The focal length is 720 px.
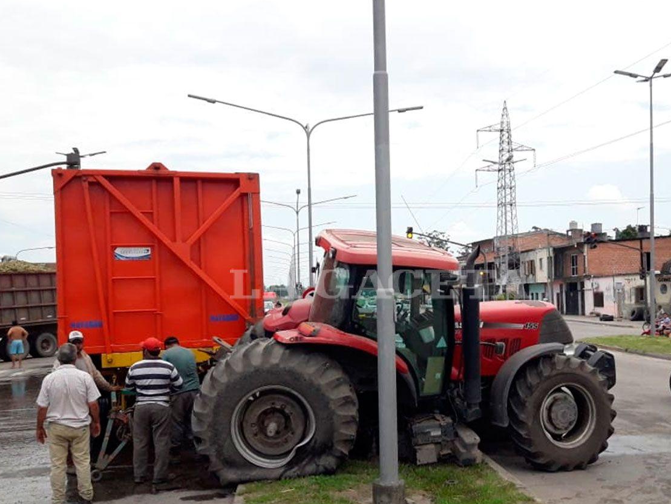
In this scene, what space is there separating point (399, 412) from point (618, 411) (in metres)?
5.73

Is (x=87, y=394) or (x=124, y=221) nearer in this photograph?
(x=87, y=394)

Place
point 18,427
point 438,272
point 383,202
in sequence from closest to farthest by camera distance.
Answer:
1. point 383,202
2. point 438,272
3. point 18,427

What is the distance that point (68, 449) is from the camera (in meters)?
6.89

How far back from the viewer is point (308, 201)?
29.6m

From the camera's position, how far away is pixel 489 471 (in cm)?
722

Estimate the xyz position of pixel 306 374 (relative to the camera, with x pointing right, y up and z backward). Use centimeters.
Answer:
(-29, -122, -718)

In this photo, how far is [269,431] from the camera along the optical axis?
24.0 feet

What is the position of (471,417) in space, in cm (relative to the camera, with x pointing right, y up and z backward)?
(151, -184, -784)

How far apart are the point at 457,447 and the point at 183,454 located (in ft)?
12.0

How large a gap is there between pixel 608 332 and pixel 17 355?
2672cm

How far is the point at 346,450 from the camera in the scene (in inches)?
285

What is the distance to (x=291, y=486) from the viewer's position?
6.87 meters

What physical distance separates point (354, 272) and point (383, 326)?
1.42 metres

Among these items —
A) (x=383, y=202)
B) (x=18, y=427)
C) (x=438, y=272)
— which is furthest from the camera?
(x=18, y=427)

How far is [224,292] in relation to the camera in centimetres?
934

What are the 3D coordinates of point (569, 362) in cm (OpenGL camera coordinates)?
(267, -126, -801)

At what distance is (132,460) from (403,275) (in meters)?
3.93

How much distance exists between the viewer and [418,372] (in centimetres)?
771

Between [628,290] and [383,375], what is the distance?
5197 cm

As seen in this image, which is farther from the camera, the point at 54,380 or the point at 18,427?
the point at 18,427

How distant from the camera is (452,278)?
7.64 m

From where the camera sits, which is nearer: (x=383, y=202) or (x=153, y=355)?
(x=383, y=202)
